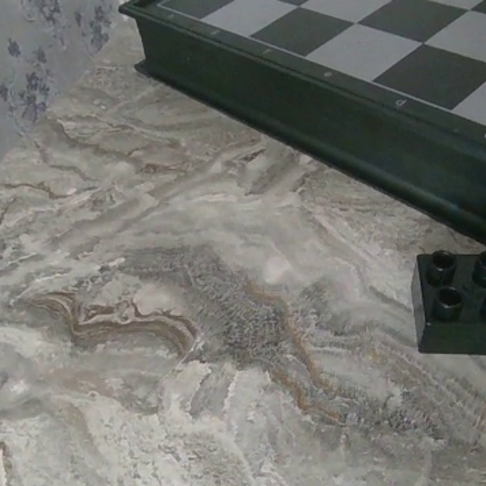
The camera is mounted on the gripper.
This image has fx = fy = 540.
How far sideways must you move the gripper to be aligned with the checkerboard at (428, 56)?
(A) right: 9.4 cm
(B) left: 9.4 cm
(A)
How far sideways must you move the gripper to be aligned with the black brick?
(A) right: 8.4 cm
(B) left: 8.4 cm
(A)
